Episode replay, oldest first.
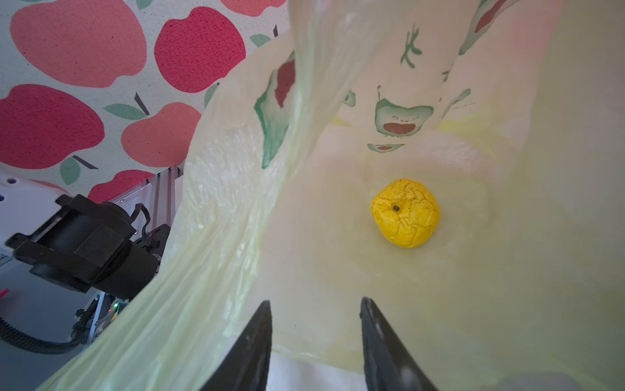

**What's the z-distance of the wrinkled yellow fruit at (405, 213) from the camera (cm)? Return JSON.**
{"value_cm": 23.2}

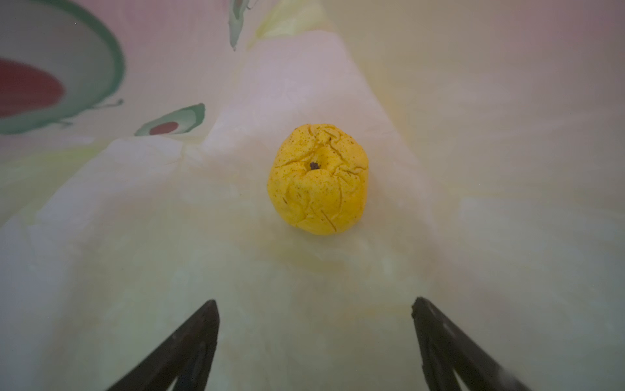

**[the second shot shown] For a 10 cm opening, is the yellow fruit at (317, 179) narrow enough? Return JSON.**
{"value": true}

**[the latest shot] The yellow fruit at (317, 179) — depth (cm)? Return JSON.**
{"value_cm": 13.2}

